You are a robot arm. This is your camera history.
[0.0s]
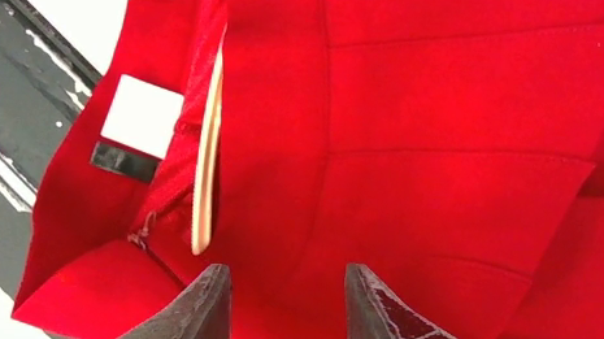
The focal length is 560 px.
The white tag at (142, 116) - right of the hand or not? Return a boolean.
False
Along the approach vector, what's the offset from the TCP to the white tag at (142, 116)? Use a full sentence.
In the pointing direction, the distance still to close between the jaws and the white tag at (142, 116) is 0.114 m.
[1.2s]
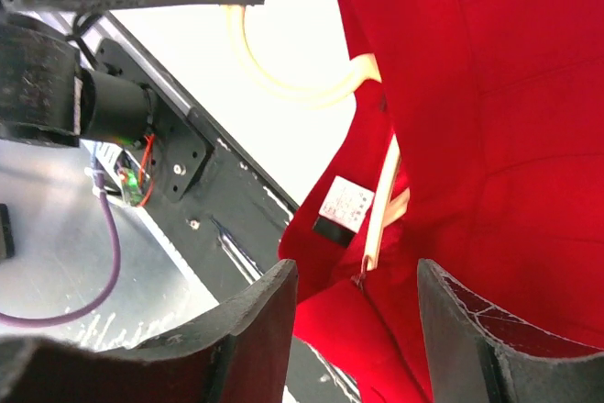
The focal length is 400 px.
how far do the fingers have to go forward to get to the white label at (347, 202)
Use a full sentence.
The remaining forward travel before the fingers are even with the white label at (347, 202) is 0.110 m.
